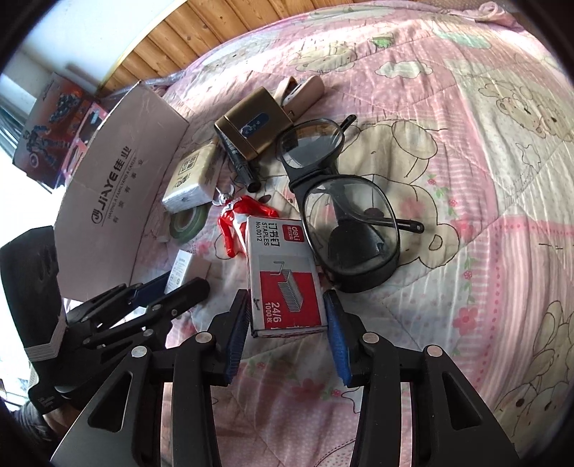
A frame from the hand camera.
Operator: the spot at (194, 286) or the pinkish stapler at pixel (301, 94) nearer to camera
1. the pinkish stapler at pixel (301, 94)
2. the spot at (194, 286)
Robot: 2
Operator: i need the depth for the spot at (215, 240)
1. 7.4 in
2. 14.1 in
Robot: 1
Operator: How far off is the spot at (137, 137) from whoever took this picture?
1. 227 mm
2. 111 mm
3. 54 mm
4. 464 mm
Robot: 1
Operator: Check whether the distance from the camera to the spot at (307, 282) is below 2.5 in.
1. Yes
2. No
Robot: 2
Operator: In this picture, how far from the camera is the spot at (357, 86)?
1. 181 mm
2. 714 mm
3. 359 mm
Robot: 1
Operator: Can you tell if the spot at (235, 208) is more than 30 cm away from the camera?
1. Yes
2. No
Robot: 2
